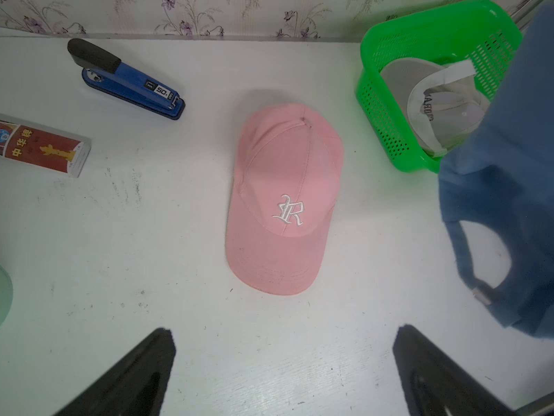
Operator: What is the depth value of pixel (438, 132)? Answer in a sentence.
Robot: The distance from the camera to pixel (438, 132) comes out to 435 mm.
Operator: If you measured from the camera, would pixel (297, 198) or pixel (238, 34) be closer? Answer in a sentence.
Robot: Of the two, pixel (297, 198) and pixel (238, 34), the one nearest the camera is pixel (297, 198).
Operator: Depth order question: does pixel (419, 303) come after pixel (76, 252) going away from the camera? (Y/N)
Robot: Y.
